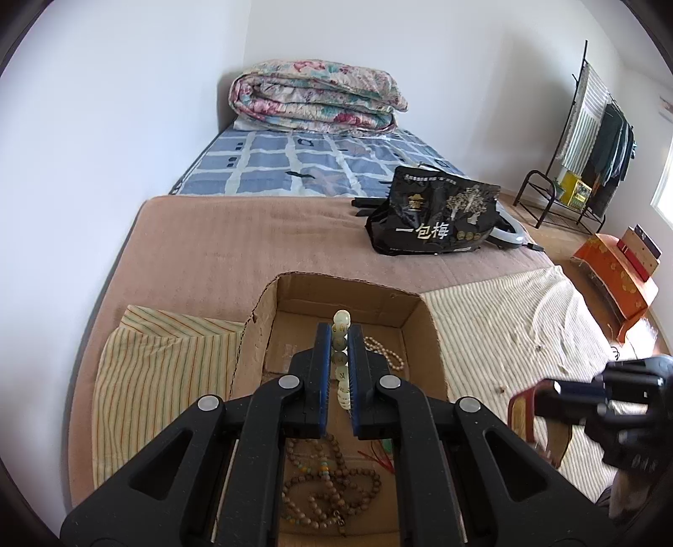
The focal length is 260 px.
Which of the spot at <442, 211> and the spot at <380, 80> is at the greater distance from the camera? The spot at <380, 80>.
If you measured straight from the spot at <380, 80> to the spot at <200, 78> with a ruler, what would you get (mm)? 681 mm.
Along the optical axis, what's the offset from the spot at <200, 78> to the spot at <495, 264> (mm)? -76 mm.
